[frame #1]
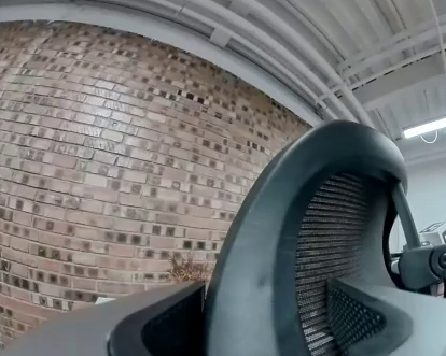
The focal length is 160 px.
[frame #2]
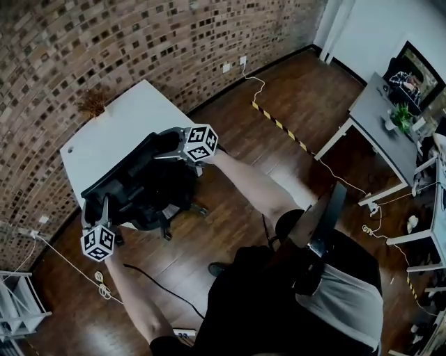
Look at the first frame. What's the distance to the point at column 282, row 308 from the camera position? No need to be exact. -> approximately 0.05 m
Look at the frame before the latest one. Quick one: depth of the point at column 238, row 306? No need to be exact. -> approximately 0.05 m
